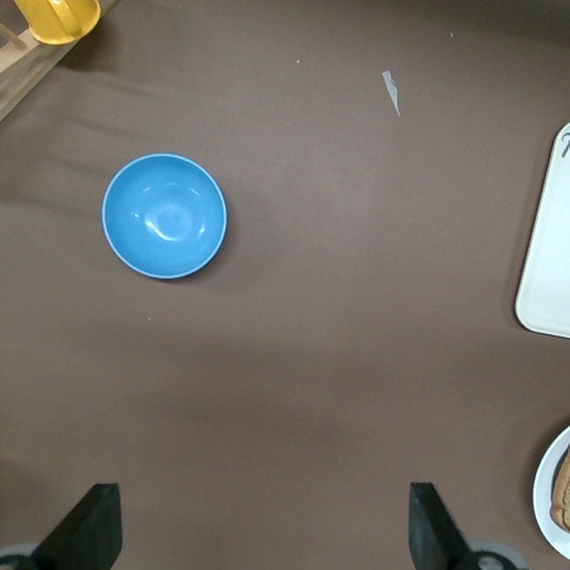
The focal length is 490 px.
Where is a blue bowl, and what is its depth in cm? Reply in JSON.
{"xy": [163, 202], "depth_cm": 56.0}
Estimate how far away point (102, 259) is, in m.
0.58
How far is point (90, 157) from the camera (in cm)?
56.6
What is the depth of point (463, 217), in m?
0.60
